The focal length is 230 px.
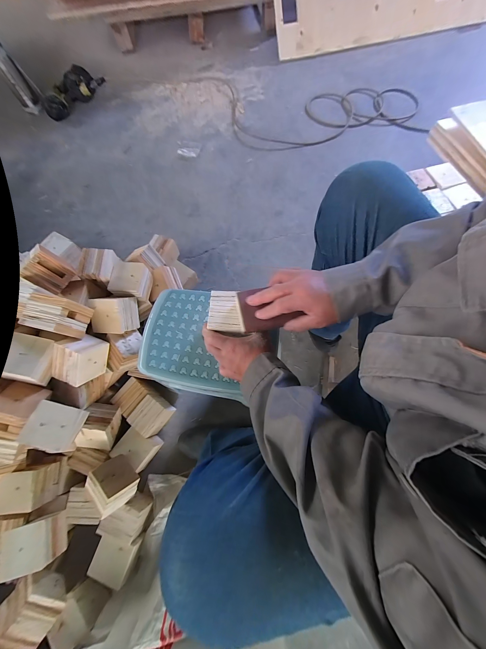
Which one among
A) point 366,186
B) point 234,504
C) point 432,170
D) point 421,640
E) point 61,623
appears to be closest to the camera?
point 421,640

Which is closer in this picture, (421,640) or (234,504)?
(421,640)

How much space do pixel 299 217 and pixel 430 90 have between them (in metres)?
1.139

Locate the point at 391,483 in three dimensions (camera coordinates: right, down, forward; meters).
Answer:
(0.134, 0.144, 0.212)

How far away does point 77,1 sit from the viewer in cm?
124.9

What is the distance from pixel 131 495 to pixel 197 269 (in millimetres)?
763

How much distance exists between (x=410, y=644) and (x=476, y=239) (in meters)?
0.281

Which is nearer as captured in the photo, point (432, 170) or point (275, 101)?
point (432, 170)

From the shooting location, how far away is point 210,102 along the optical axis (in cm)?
127.4

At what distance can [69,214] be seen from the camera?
107.4 cm

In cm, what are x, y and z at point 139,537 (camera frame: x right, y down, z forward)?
(-28.9, 59.6, 65.7)

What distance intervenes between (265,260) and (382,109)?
1084 millimetres

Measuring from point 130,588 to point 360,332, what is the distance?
0.890m

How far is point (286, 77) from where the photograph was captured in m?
1.297

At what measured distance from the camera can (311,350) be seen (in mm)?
813

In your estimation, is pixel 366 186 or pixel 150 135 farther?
pixel 150 135

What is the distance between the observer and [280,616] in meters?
0.225

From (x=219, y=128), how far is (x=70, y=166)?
30.60 inches

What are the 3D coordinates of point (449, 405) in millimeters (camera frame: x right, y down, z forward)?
(129, 51, 147)

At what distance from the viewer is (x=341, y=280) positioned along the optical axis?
0.339 meters

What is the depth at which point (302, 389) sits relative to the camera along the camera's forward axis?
325mm

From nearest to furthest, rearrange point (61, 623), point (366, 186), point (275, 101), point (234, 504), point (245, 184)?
1. point (234, 504)
2. point (366, 186)
3. point (61, 623)
4. point (245, 184)
5. point (275, 101)

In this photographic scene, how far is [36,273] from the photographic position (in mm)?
599
